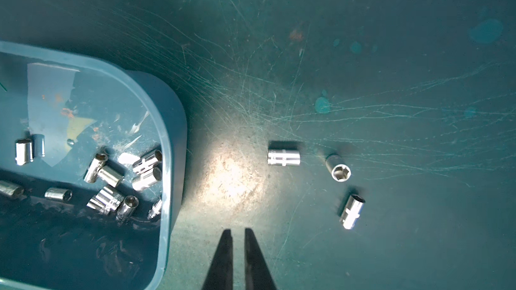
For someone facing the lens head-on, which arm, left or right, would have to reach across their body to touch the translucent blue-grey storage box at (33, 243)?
left

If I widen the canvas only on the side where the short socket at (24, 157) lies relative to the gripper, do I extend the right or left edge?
left

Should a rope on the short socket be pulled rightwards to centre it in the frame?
yes

